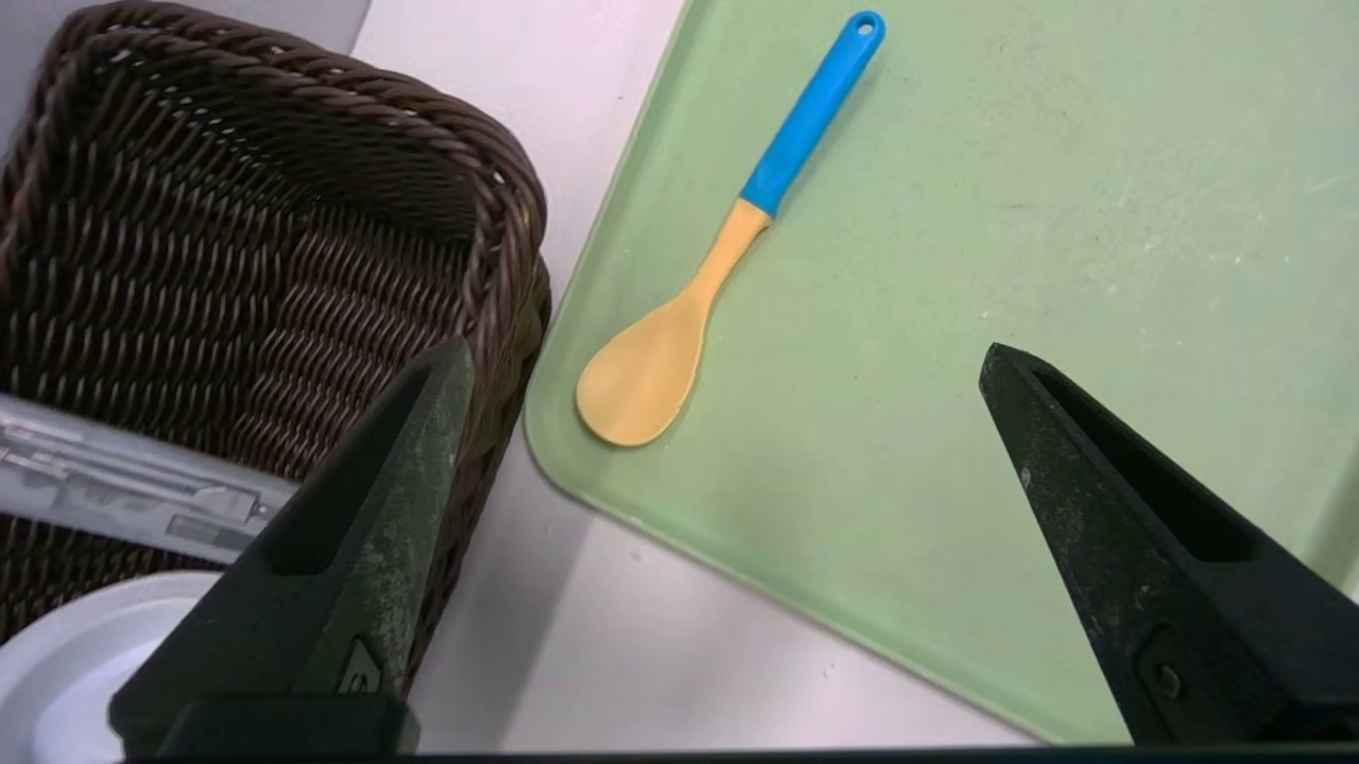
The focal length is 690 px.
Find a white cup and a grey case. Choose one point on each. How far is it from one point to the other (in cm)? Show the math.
White cup: pixel (64, 657), depth ≈ 25.1 cm
Grey case: pixel (128, 482), depth ≈ 24.0 cm
Difference across the image ≈ 7.4 cm
Depth difference = 25.1 − 24.0 = 1.1 cm
Distance = √(difference across the image² + depth difference²) = √(7.4² + 1.1²) = 7.5 cm
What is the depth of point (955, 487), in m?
0.234
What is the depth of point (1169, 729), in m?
0.077
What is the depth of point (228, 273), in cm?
29.9
